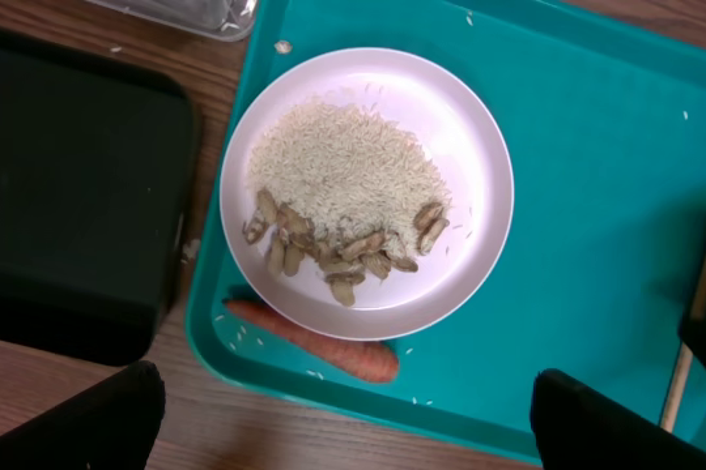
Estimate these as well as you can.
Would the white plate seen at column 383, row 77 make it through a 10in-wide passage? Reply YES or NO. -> YES
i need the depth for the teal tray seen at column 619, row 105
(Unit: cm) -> Around 27.8cm
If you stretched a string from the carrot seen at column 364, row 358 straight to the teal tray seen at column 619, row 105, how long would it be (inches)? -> Around 9.4in
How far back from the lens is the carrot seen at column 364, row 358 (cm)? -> Around 29.1cm
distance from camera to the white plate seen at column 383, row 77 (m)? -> Around 0.267m
